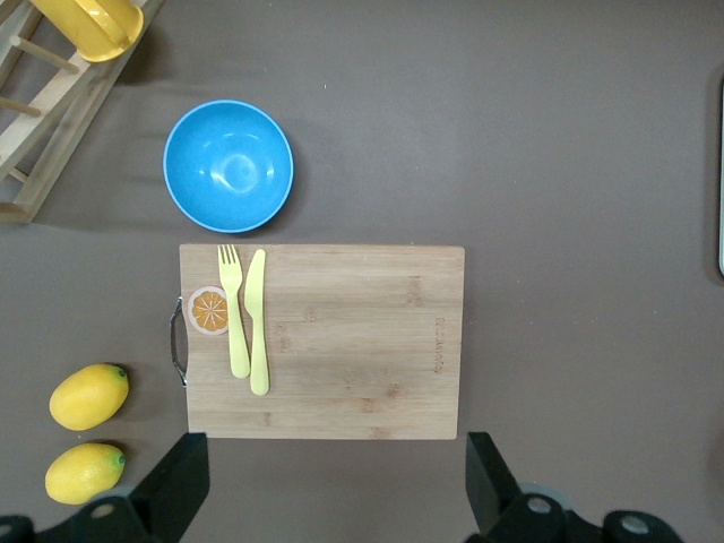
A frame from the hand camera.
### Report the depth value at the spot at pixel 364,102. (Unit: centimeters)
49.3 cm

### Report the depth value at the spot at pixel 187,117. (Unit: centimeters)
43.8 cm

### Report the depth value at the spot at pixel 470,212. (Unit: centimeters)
51.1 cm

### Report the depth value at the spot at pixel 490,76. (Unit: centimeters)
49.1 cm

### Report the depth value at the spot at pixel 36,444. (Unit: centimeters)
53.8 cm

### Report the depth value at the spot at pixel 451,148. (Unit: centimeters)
50.1 cm

